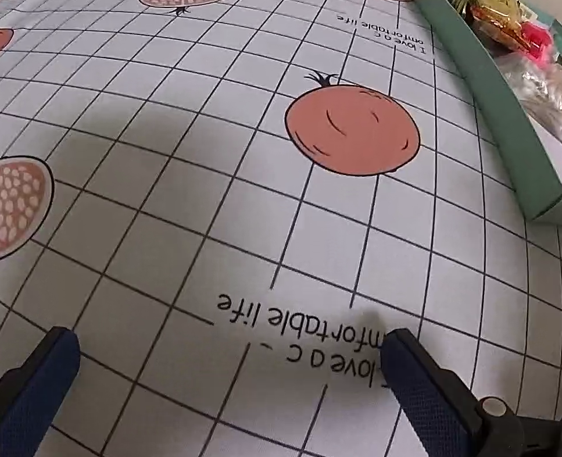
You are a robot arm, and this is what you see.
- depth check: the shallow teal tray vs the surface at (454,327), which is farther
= shallow teal tray
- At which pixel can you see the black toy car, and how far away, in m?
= can't see any black toy car
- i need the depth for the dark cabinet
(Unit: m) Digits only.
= not in the image
